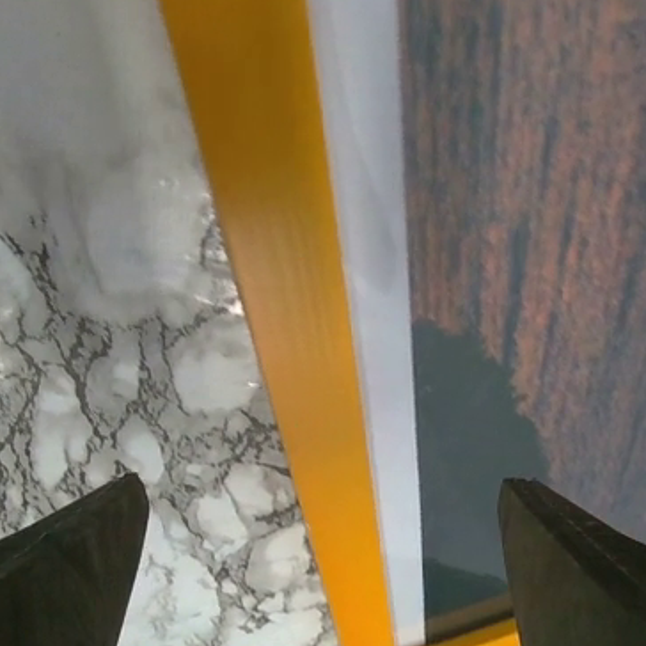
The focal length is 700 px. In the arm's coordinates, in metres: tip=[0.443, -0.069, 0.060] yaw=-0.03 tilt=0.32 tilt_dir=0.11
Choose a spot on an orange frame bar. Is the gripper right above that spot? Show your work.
Orange frame bar: pixel (238, 25)
Spot straight below the gripper: (301, 425)
Gap right in the picture ≈ -0.001 m
Gap up in the picture ≈ 0.083 m
Picture right, in the arm's axes = (cos(yaw), sin(yaw)) = (cos(-0.03), sin(-0.03)) = (1.000, -0.030)
Picture up, in the arm's axes = (-sin(yaw), cos(yaw)) = (0.030, 1.000)
Move = gap right · picture right + gap up · picture up = -0.001 · (1.000, -0.030) + 0.083 · (0.030, 1.000) = (0.001, 0.083) m
Goal = tip + move = (0.443, -0.069) + (0.001, 0.083) = (0.444, 0.014) m
Length of the move = √(0.001² + 0.083²) = 0.083 m
Lined up (within 0.02 m)? 0.083 ≥ 0.02, so no
